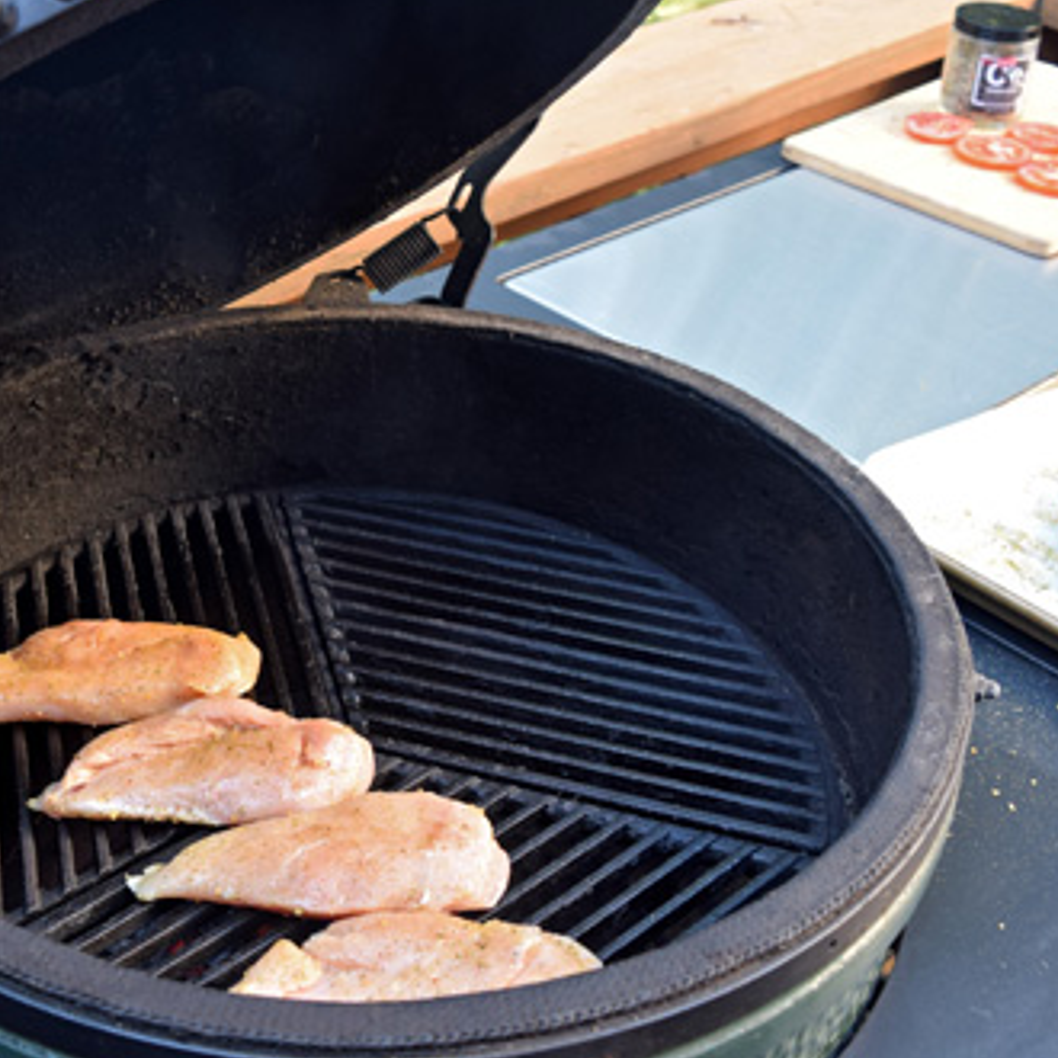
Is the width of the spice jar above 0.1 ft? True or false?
True.
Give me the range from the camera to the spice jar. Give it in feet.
6.3 ft.
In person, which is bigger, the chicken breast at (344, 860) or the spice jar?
The chicken breast.
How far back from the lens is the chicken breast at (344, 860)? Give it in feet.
3.9 ft.
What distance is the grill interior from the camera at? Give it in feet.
4.5 ft.
